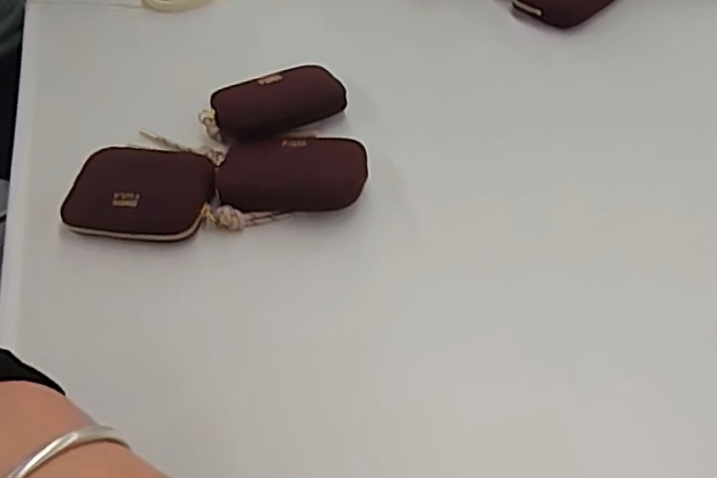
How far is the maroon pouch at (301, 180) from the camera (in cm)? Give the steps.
Opposite edges: (215, 175), (368, 175)
Physical size ≈ 12.5 cm
Size in pixels = 368 − 215 = 153 px
Focal length ≈ 680 px
Depth = focal length × physical size ÷ size in pixels = 680 × 12.5 ÷ 153 = 55.6 cm
